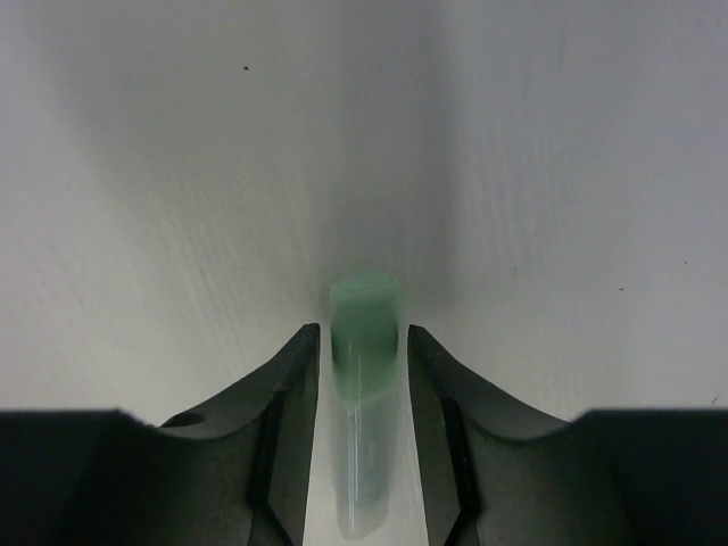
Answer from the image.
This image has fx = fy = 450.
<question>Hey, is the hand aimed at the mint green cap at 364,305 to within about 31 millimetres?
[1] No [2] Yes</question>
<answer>[2]</answer>
